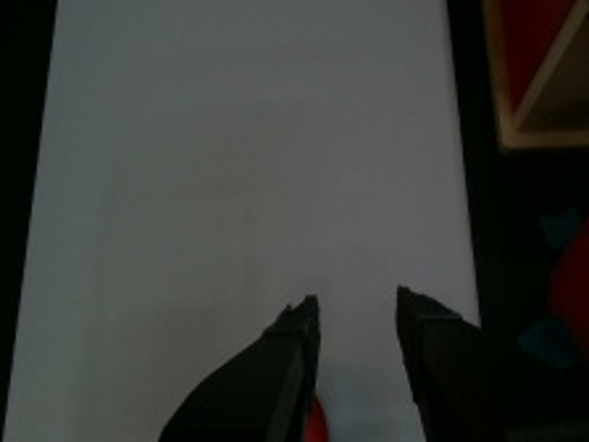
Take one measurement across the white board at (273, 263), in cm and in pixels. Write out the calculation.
True span ≈ 24.7 cm
Opposite edges: (27, 263), (471, 263)
Apparent span = 471 - 27 = 444 px
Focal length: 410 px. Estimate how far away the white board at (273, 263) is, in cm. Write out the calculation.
Depth = focal length · true span / apparent span = 410 · 24.7 / 444 = 22.8 cm
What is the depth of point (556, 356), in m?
0.215
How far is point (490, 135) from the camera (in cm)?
24.0
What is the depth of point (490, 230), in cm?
22.9
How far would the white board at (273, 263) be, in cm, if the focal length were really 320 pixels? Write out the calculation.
Depth = focal length · true span / apparent span = 320 · 24.7 / 444 = 17.8 cm
